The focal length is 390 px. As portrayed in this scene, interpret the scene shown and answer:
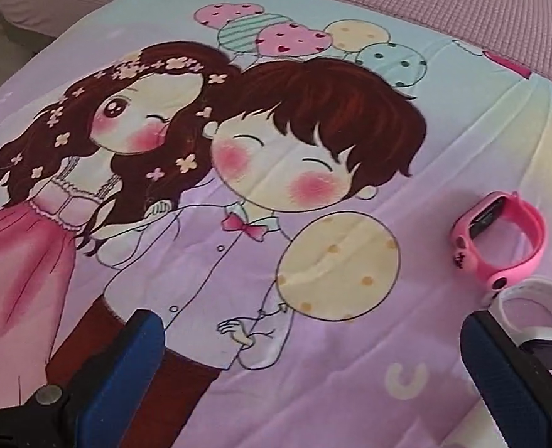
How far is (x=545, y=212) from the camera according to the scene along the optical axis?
0.204 m

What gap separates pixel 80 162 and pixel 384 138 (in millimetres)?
210

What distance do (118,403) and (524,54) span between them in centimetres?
43.6

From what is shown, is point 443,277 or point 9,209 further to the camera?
point 9,209

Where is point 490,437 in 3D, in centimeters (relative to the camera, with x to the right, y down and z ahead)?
(8.8, 9.2, 12.6)

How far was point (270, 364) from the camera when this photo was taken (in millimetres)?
176

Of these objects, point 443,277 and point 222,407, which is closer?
point 222,407

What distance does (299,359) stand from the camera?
0.581ft

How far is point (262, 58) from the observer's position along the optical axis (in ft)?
0.940

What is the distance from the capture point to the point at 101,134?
25.6cm

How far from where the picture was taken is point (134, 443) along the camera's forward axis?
0.513ft

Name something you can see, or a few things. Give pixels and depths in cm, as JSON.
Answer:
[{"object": "cartoon bedsheet", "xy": [249, 216], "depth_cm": 22.0}, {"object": "white watch", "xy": [544, 317], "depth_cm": 17.4}, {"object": "pink watch", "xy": [500, 235], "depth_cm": 19.9}]

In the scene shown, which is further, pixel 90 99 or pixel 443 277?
pixel 90 99

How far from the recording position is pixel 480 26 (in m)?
0.334

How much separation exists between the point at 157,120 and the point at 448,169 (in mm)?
199

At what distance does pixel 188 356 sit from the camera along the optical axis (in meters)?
0.179

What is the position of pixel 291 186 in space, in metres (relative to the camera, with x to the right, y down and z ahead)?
(0.009, -0.022, 0.226)

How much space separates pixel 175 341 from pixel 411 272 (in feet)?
0.419
